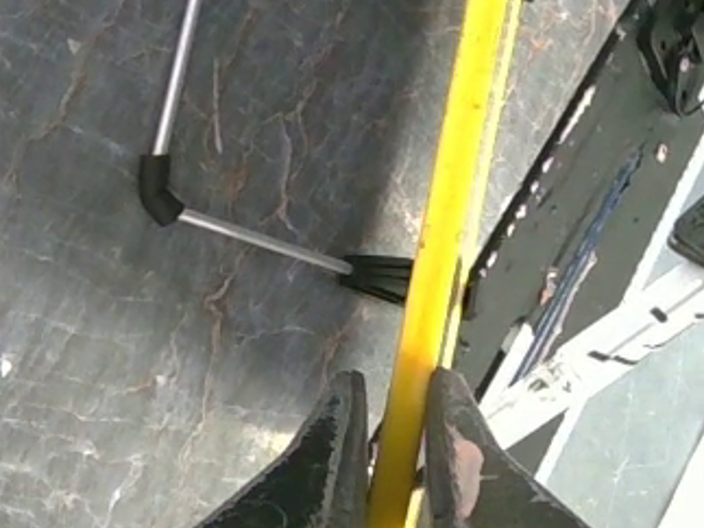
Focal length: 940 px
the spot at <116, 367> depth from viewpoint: 336 millimeters
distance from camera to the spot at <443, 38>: 437 millimeters
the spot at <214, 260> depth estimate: 361 millimeters
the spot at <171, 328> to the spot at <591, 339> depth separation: 187 millimeters
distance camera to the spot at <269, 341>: 382 millimeters
